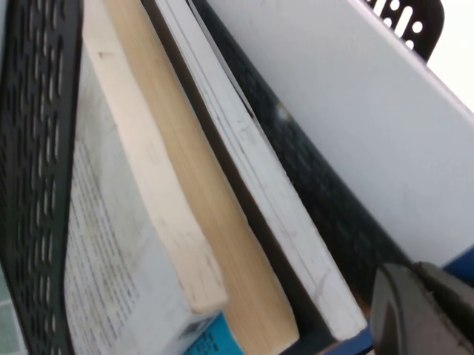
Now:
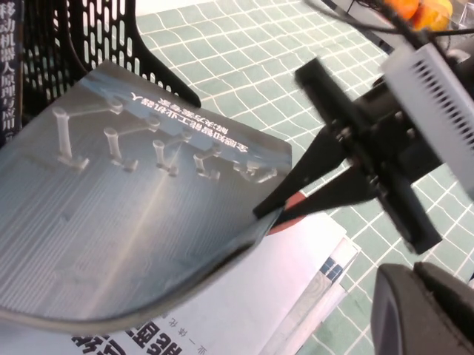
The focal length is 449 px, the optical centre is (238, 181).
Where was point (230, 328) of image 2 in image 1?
out of view
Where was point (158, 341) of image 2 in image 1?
out of view
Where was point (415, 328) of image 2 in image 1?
on the gripper
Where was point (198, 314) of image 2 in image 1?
out of view
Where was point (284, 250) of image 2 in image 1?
out of view
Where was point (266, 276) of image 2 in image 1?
out of view
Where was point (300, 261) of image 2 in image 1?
out of view
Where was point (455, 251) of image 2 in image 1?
out of view
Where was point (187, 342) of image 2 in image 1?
out of view
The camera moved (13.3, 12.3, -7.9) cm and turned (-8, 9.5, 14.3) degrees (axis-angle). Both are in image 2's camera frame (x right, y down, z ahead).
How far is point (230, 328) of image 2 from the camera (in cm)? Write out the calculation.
In image 1: out of view, so can't triangulate
Depth by eye ≈ 31.5 cm
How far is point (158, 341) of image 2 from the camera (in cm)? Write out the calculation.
In image 1: out of view, so can't triangulate
Depth by eye ≈ 29.7 cm
